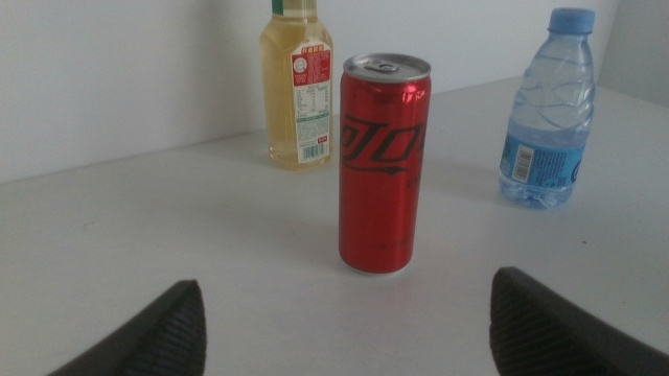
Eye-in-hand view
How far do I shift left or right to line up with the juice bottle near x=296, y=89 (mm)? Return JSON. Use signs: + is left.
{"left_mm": 38}

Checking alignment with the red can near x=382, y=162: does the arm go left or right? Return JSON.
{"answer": "right"}

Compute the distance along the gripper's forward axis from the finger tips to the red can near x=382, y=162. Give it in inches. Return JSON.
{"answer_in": 7.0}

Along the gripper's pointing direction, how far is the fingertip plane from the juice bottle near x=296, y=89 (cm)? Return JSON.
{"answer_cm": 34.9}

